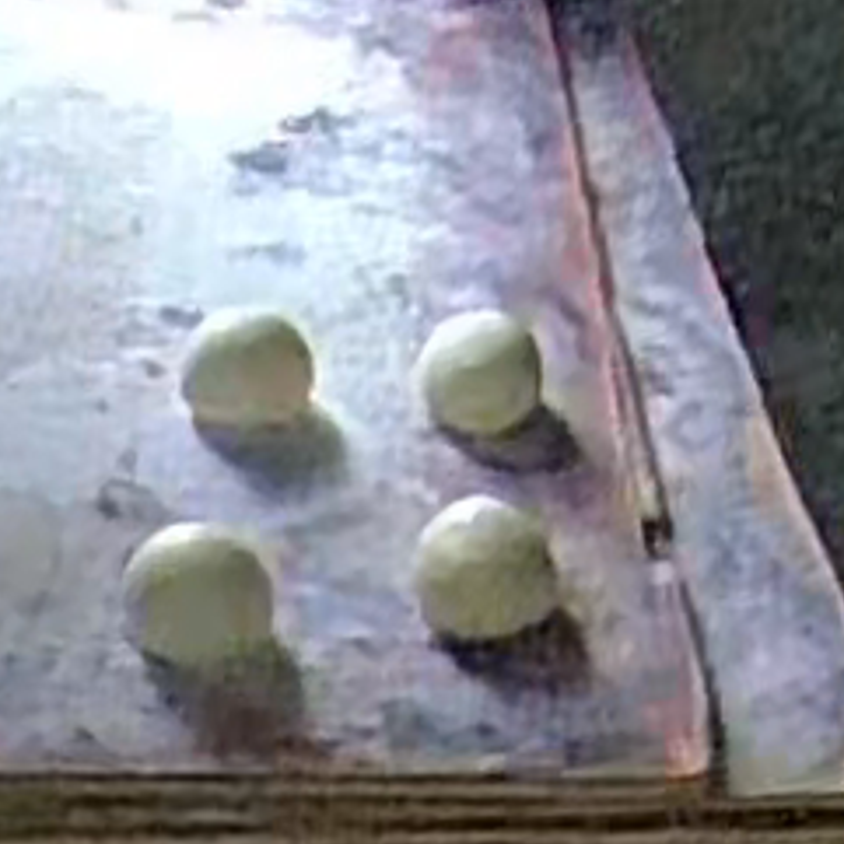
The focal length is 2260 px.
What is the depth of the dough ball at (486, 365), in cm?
58.2
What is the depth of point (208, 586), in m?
0.497
